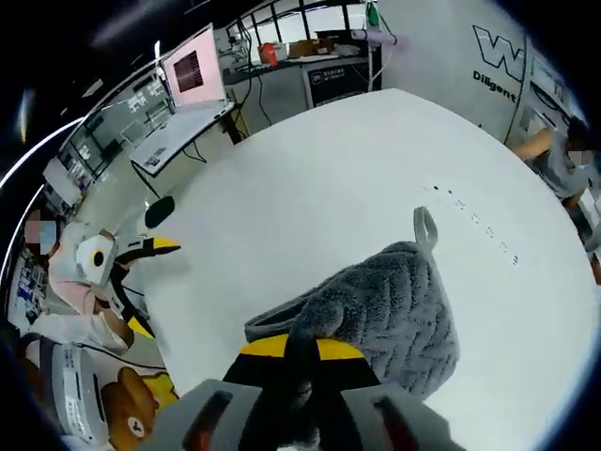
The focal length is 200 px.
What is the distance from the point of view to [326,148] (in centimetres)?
34.4

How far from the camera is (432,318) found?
91 mm

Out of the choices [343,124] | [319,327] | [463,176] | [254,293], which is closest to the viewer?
[319,327]

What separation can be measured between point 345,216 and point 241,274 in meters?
0.153

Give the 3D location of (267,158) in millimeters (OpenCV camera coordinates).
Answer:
(-71, -161, 359)

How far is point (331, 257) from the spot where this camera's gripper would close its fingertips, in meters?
0.110

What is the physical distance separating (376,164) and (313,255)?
0.196 metres

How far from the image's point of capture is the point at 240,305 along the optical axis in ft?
0.710

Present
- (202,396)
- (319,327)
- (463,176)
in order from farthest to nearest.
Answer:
(463,176), (319,327), (202,396)

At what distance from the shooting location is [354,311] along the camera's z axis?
0.344 feet

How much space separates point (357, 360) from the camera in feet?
0.252

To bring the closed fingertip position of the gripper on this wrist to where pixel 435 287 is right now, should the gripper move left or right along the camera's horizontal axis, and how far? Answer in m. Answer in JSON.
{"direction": "right", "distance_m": 0.067}

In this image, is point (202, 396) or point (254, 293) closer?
point (202, 396)

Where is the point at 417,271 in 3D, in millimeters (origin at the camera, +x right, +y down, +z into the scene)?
(67, 18, 101)

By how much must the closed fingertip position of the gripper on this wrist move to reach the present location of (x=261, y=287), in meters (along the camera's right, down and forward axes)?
(-0.060, -0.001, 0.097)

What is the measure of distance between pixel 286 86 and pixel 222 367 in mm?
2044

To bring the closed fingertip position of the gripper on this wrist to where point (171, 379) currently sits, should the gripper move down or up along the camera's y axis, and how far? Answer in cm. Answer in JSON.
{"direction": "down", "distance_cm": 13.1}

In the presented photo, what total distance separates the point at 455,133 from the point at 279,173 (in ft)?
1.526

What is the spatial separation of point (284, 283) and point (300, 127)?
0.366m

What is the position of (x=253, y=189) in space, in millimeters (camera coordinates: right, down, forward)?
(-84, -86, 317)

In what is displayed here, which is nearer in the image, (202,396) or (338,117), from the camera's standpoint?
(202,396)

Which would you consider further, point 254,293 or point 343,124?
point 343,124

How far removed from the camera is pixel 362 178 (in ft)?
0.946

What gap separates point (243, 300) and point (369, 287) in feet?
0.529

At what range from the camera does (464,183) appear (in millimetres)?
254

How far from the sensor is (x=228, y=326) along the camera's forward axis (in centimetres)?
20.5

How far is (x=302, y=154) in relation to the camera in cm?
34.5
